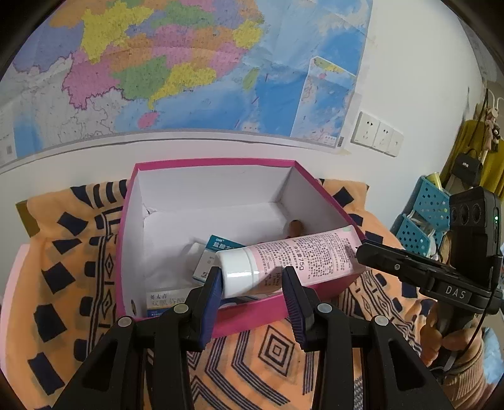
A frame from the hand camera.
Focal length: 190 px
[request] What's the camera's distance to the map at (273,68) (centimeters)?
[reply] 26.2
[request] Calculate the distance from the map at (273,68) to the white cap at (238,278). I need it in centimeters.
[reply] 34.1
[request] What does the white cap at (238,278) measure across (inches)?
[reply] 0.8
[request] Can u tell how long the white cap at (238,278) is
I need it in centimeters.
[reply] 3.1
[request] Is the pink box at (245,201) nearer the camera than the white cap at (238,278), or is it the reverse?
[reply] white cap
